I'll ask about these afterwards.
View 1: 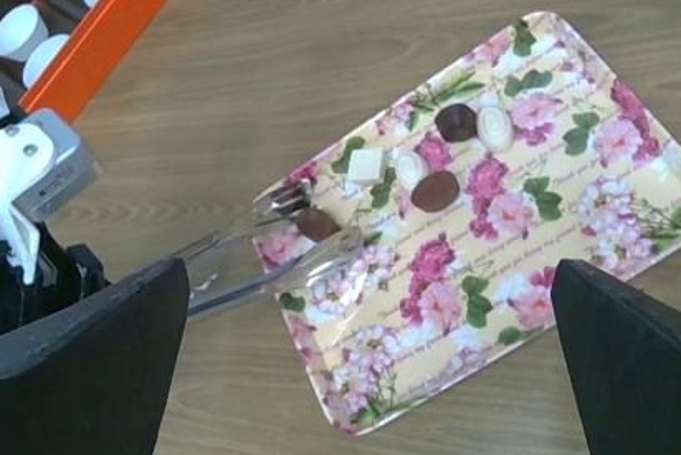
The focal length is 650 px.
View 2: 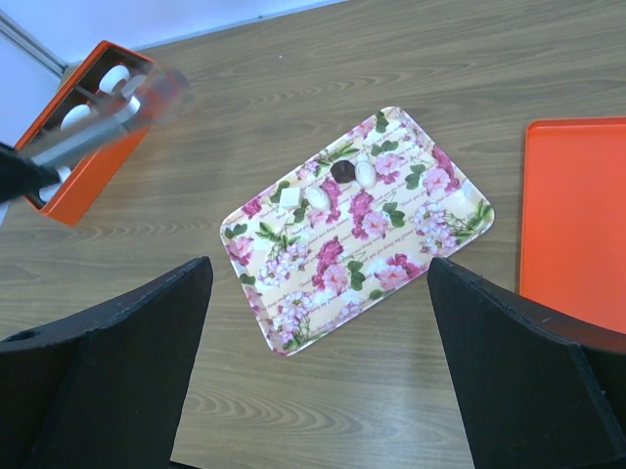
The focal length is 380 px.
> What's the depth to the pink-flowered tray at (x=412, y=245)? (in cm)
44.0 cm.
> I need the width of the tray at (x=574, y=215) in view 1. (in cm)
29.8 cm.
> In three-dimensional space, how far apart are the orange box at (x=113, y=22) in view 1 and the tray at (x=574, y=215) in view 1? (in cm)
50.5 cm.
